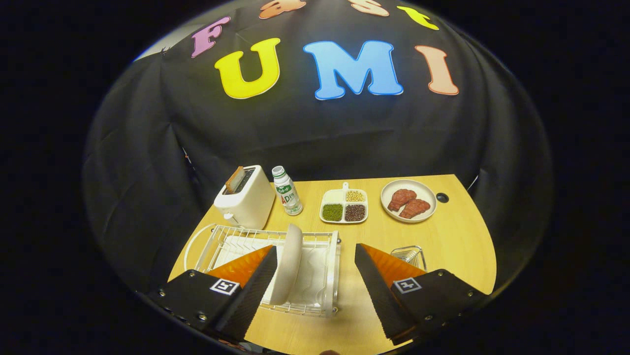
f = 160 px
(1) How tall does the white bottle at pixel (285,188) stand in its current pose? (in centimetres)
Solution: 19.3
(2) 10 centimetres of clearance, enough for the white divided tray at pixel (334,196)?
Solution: Nope
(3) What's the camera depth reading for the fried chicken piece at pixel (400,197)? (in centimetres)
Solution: 50.7
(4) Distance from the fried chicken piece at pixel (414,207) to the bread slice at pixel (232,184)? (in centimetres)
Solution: 58.3
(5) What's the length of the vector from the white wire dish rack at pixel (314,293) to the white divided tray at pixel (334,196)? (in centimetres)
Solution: 37.7
